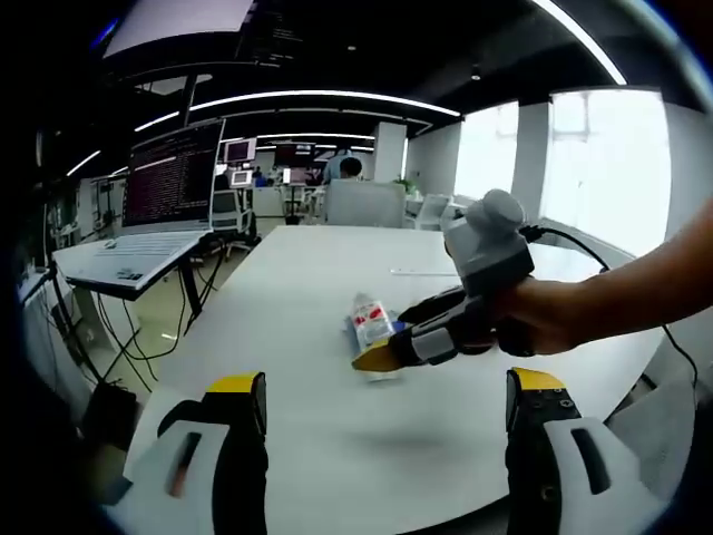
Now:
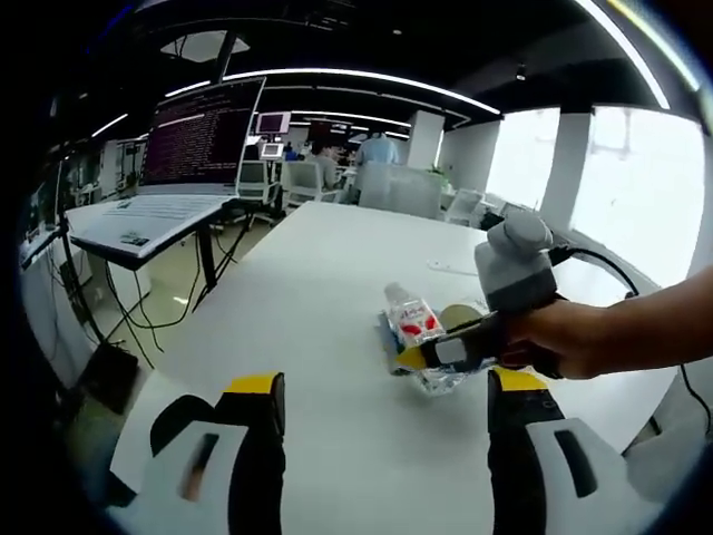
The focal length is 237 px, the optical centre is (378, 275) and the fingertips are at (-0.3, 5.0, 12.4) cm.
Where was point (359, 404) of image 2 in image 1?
[336, 400]
